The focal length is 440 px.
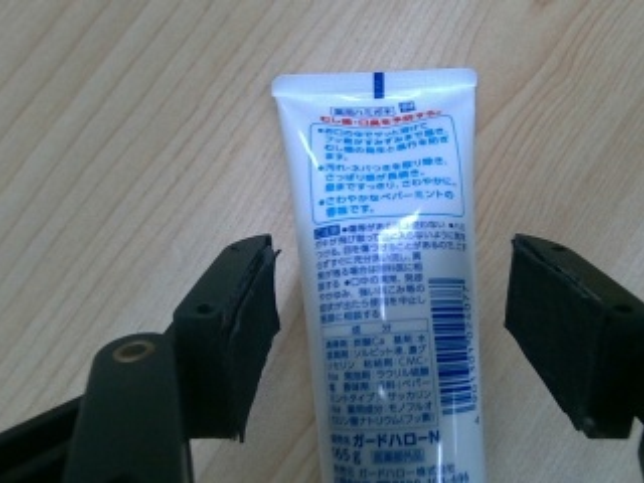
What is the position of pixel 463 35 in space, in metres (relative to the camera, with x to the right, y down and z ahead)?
(0.046, -0.067, 0.139)

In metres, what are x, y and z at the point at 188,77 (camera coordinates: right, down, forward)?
(-0.043, -0.053, 0.144)

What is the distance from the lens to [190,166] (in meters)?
0.141

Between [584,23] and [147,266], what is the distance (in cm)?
16.1

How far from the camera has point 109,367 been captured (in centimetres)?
6.5

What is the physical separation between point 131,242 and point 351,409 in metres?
0.086

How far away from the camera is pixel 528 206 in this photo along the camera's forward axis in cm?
13.3

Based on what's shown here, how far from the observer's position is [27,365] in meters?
0.139

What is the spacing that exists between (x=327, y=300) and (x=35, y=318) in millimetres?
96

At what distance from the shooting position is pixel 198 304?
7.3 cm

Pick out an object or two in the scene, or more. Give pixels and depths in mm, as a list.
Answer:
- white toothpaste tube (377, 182): 114 mm

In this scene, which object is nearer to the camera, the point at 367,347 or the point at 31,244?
the point at 367,347

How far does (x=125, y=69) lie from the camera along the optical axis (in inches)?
5.72

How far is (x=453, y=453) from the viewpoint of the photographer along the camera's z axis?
102 mm

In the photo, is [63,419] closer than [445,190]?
Yes

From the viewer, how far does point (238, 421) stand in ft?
0.246

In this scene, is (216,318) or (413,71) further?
(413,71)
